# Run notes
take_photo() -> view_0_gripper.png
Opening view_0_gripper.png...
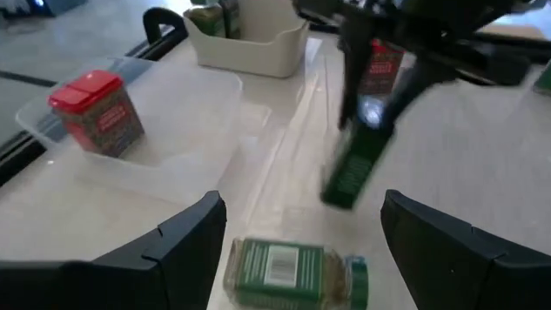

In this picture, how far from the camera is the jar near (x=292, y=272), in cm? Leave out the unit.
20.9
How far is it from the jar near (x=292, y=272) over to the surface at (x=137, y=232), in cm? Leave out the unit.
16.5
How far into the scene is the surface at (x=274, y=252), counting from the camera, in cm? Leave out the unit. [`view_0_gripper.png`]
22.0
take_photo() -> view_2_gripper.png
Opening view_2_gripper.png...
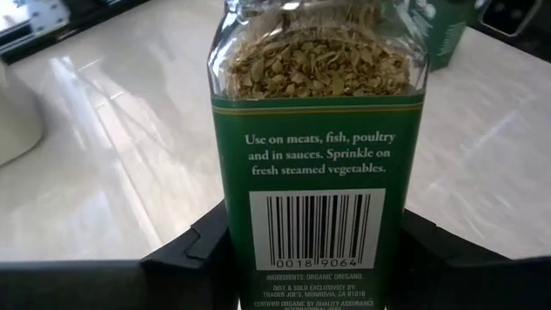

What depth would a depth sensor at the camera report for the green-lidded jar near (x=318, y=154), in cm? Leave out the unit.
5.7
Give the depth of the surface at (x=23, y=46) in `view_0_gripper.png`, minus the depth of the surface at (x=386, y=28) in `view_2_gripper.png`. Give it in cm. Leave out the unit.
224.8
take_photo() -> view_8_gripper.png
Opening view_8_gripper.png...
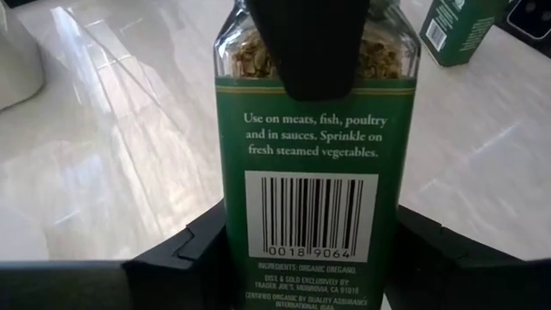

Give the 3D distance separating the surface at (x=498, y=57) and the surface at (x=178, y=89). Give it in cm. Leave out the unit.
33.5
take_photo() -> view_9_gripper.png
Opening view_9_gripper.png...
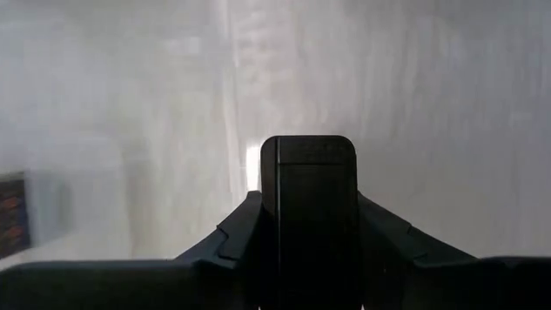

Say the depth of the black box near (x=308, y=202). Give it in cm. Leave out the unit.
8.1
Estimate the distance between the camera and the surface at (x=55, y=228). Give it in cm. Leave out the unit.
23.6
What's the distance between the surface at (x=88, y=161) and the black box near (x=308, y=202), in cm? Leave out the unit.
21.9
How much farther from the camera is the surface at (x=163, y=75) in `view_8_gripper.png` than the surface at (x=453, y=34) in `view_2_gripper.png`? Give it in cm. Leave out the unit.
4.9
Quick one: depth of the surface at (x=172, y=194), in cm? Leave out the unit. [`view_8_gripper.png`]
23.4
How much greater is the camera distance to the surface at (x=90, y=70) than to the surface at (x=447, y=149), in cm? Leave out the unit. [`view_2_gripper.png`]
13.3
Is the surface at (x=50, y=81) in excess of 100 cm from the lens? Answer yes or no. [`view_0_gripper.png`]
yes
